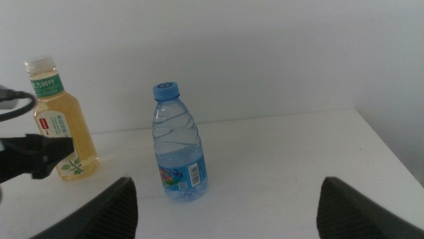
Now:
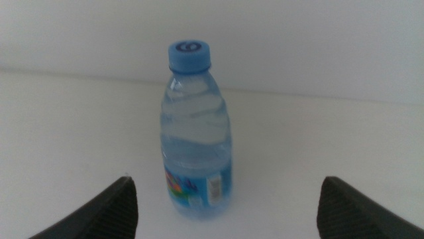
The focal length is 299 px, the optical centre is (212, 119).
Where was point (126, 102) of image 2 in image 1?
[119, 141]
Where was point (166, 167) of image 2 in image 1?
[160, 166]
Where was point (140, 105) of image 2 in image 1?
[131, 141]
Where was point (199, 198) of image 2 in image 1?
[185, 181]
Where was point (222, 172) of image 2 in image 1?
[198, 162]
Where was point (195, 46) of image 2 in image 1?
[168, 84]
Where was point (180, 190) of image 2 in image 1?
[171, 179]
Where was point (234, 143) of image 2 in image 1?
[206, 153]
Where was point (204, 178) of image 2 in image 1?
[186, 166]
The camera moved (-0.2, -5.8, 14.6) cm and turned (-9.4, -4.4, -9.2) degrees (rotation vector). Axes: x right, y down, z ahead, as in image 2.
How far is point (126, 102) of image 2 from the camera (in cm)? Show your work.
Same point in image 1: (119, 141)
Lens distortion: small
Corrected for the turn = (119, 141) rotated by (9.4, 4.4, 9.2) degrees = (145, 79)
Disparity in y = 79 − 102 = -23 px
Pixels from centre = 79 − 119 = -40 px
Depth = (focal length × move down − pixels from centre × move ahead) ÷ disparity = (299 × (-5.8) − (-40) × 14.6) ÷ (-23) = (-1734.2 − (-584)) ÷ (-23) = -1150.2 ÷ (-23) = 50.0 cm
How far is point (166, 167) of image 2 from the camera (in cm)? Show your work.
Same point in image 1: (160, 166)
Lens distortion: small
Corrected for the turn = (160, 166) rotated by (9.4, 4.4, 9.2) degrees = (181, 110)
Disparity in y = 110 − 167 = -57 px
Pixels from centre = 110 − 119 = -9 px
Depth = (focal length × move down − pixels from centre × move ahead) ÷ disparity = (299 × (-5.8) − (-9) × 14.6) ÷ (-57) = (-1734.2 − (-131.4)) ÷ (-57) = -1602.8 ÷ (-57) = 28.1 cm
